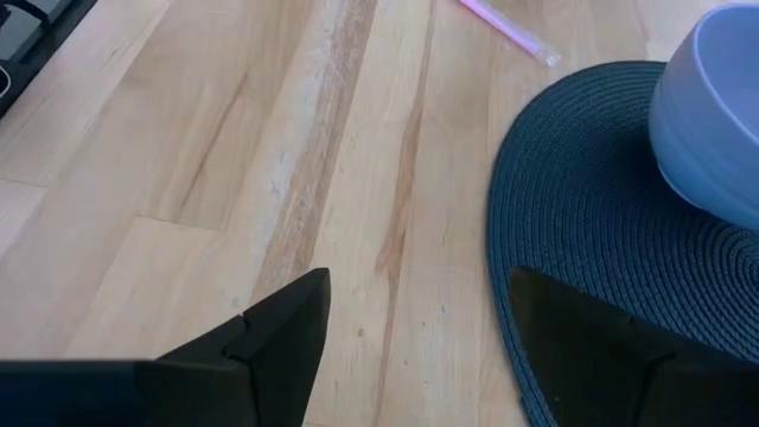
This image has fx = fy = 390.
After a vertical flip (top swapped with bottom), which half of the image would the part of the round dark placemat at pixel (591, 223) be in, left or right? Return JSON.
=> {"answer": "right"}
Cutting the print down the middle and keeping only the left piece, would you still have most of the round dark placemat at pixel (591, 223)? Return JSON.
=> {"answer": "no"}
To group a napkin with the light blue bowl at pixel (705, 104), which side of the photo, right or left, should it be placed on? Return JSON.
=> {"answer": "right"}
